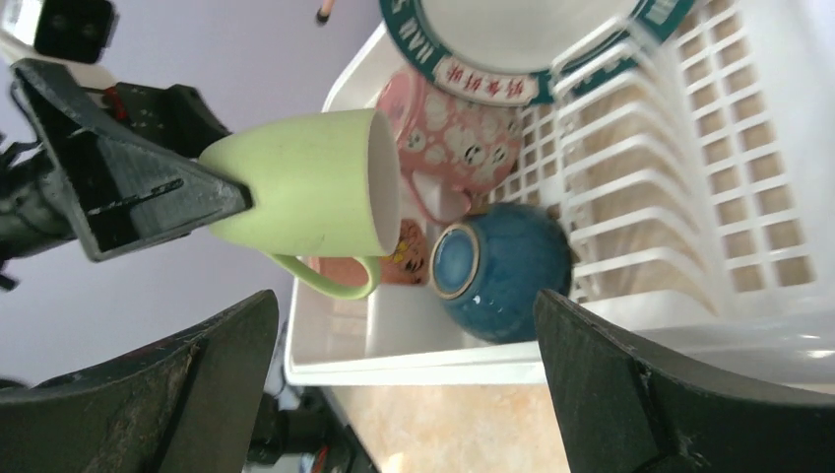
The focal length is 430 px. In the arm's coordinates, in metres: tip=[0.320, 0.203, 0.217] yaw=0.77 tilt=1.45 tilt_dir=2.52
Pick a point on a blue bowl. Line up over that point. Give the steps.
Blue bowl: pixel (497, 266)
Going straight down, the gripper lands at: (680, 363)
Error right in the picture ≈ -0.078 m
Error up in the picture ≈ 0.076 m
Picture right, in the arm's axes = (cos(yaw), sin(yaw)) = (cos(0.77), sin(0.77)) = (0.718, 0.696)
Picture up, in the arm's axes = (-sin(yaw), cos(yaw)) = (-0.696, 0.718)
Move = error right × picture right + error up × picture up = -0.078 × (0.718, 0.696) + 0.076 × (-0.696, 0.718) = (-0.109, 0.000) m
Target = tip + move = (0.320, 0.203) + (-0.109, 0.000) = (0.211, 0.203) m
Distance to move = √((-0.109)² + 0.000²) = 0.109 m
Already lined up (within 0.02 m)? 0.109 ≥ 0.02, so no
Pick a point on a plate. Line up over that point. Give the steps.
Plate: pixel (513, 30)
Going straight down, the gripper lands at: (680, 363)
Error right in the picture ≈ -0.008 m
Error up in the picture ≈ 0.233 m
Picture right, in the arm's axes = (cos(yaw), sin(yaw)) = (cos(0.77), sin(0.77)) = (0.718, 0.696)
Picture up, in the arm's axes = (-sin(yaw), cos(yaw)) = (-0.696, 0.718)
Move = error right × picture right + error up × picture up = -0.008 × (0.718, 0.696) + 0.233 × (-0.696, 0.718) = (-0.168, 0.162) m
Target = tip + move = (0.320, 0.203) + (-0.168, 0.162) = (0.152, 0.365) m
Distance to move = √((-0.168)² + 0.162²) = 0.233 m
Already lined up (within 0.02 m)? 0.233 ≥ 0.02, so no
